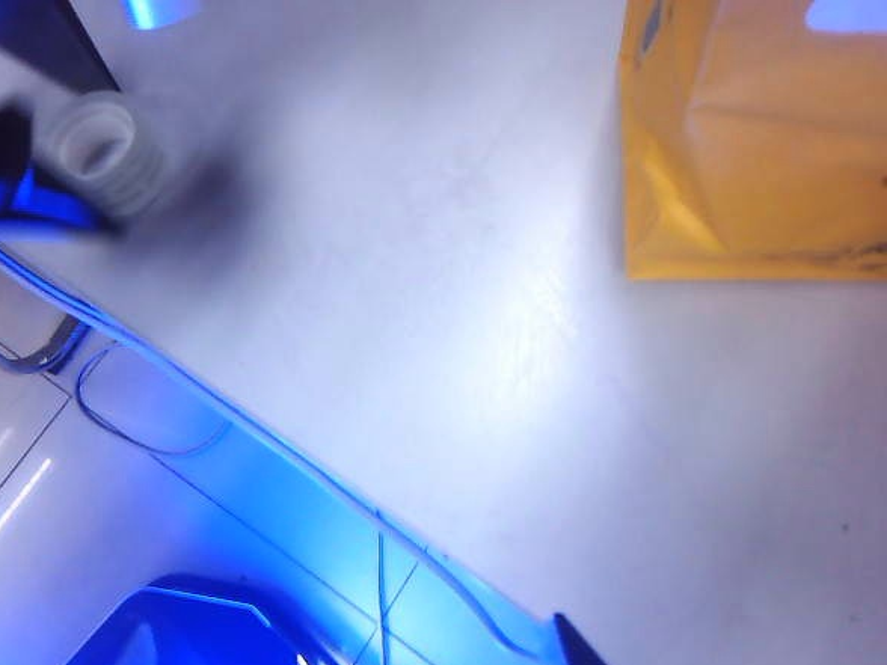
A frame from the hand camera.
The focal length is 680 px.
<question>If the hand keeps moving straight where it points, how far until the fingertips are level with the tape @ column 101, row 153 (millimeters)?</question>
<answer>212 millimeters forward.</answer>
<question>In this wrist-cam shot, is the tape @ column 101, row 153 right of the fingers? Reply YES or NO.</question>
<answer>NO</answer>
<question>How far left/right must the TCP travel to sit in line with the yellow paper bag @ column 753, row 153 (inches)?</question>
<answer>Approximately 3.2 inches right.</answer>
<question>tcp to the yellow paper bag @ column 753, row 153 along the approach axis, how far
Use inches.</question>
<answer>Around 3.5 inches to go.</answer>
